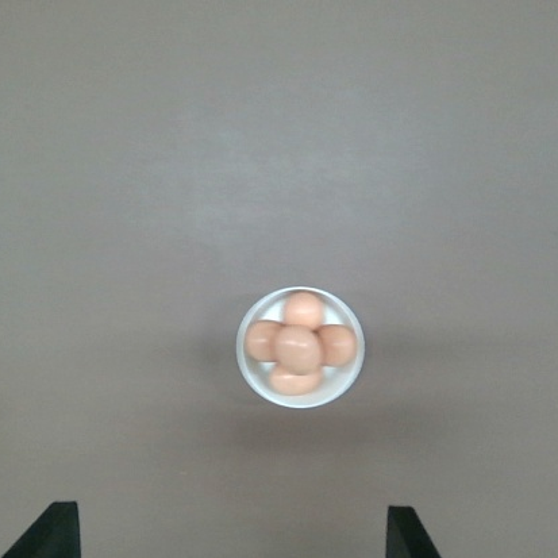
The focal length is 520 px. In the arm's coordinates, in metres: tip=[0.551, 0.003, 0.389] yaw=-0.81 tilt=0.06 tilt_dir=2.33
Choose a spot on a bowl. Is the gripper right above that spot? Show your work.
Bowl: pixel (339, 378)
Going straight down, the gripper lands at: (280, 347)
Gap right in the image ≈ 0.058 m
Gap up in the image ≈ -0.035 m
Image right, in the arm's axes = (cos(yaw), sin(yaw)) = (cos(-0.81), sin(-0.81)) = (0.689, -0.724)
Image up, in the arm's axes = (-sin(yaw), cos(yaw)) = (0.724, 0.689)
Move = gap right × image right + gap up × image up = 0.058 × (0.689, -0.724) + (-0.035) × (0.724, 0.689) = (0.015, -0.066) m
Goal = tip + move = (0.551, 0.003) + (0.015, -0.066) = (0.566, -0.063) m
Distance to move = √(0.015² + (-0.066)²) = 0.068 m
Lined up (within 0.02 m)? 0.068 ≥ 0.02, so no
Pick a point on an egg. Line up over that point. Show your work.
Egg: pixel (303, 310)
Going straight down, the gripper lands at: (280, 347)
Gap right in the image ≈ 0.022 m
Gap up in the image ≈ 0.036 m
Image right, in the arm's axes = (cos(yaw), sin(yaw)) = (cos(-0.81), sin(-0.81)) = (0.689, -0.724)
Image up, in the arm's axes = (-sin(yaw), cos(yaw)) = (0.724, 0.689)
Move = gap right × image right + gap up × image up = 0.022 × (0.689, -0.724) + 0.036 × (0.724, 0.689) = (0.041, 0.009) m
Goal = tip + move = (0.551, 0.003) + (0.041, 0.009) = (0.592, 0.012) m
Distance to move = √(0.041² + 0.009²) = 0.042 m
Already lined up (within 0.02 m)? 0.042 ≥ 0.02, so no
